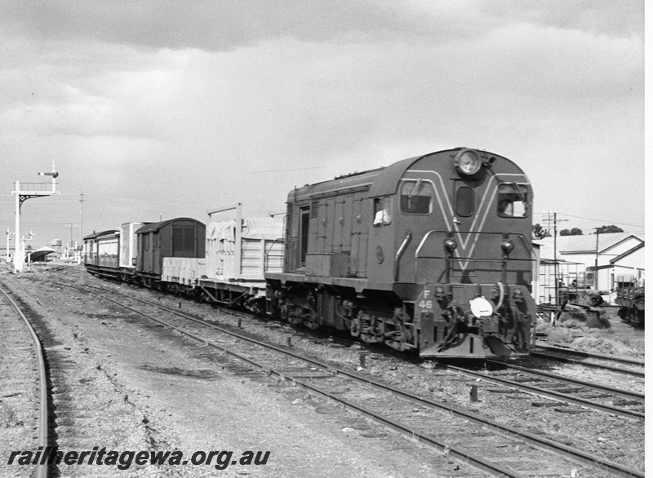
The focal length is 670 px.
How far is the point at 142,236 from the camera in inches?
1411

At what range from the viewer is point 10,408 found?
27.3ft

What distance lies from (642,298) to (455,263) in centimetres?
1873

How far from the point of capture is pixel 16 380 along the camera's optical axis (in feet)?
33.3

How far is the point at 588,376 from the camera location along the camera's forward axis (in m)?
11.7

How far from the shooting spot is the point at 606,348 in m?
16.5

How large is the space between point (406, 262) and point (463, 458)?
224 inches

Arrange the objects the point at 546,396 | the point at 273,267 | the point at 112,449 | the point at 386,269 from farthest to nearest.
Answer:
the point at 273,267 → the point at 386,269 → the point at 546,396 → the point at 112,449

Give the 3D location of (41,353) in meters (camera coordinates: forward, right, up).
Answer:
(12.45, -5.27, -2.12)

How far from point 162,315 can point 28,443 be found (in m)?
15.6

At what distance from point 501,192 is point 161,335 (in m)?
9.24

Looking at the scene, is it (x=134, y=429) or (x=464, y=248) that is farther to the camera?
(x=464, y=248)

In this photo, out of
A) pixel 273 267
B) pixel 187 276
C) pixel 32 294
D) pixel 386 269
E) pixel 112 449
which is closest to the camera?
pixel 112 449

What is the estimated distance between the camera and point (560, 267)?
4653cm

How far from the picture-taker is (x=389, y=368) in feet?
39.2

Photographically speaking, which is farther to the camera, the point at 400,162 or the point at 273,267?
the point at 273,267

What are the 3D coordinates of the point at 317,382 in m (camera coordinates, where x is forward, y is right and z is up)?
(10.54, -0.13, -2.24)

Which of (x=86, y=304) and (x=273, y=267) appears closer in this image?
(x=273, y=267)

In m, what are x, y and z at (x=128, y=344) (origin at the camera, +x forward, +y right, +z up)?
(15.38, -4.52, -2.41)

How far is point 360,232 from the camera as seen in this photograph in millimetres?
13680

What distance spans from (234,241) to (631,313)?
18.1 meters

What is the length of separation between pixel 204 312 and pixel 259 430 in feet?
52.9

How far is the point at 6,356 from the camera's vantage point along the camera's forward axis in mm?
12719
